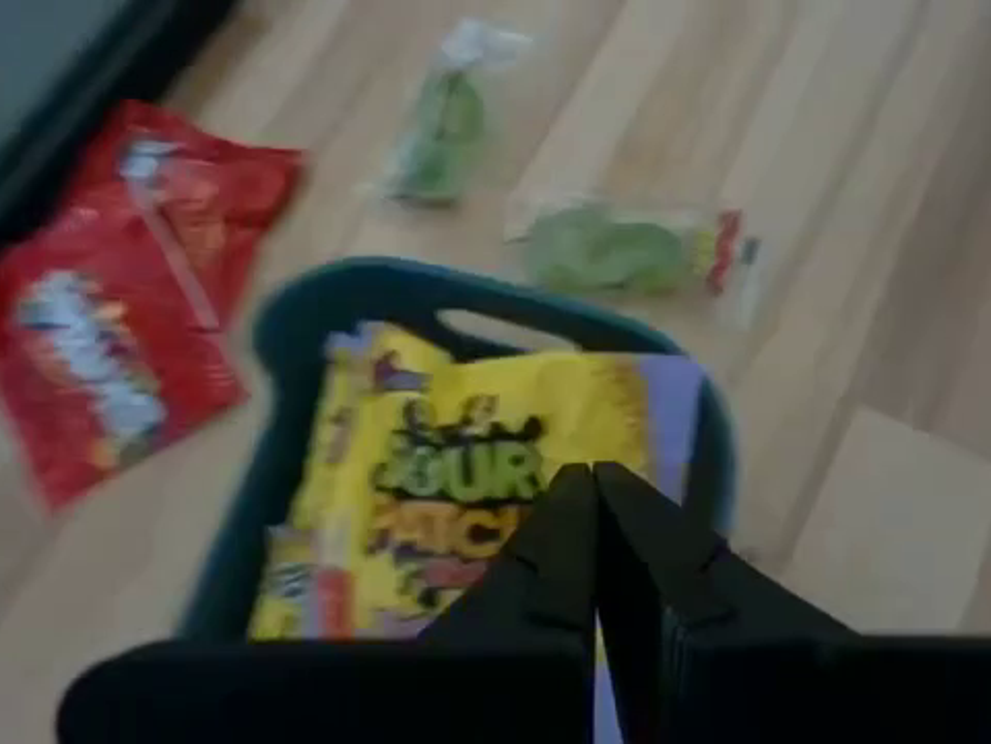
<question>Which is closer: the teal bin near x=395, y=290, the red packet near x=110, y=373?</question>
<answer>the teal bin</answer>
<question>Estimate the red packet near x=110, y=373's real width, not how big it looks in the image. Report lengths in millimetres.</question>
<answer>65 millimetres</answer>
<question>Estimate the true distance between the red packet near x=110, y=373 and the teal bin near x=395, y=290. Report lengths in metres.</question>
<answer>0.109 metres</answer>
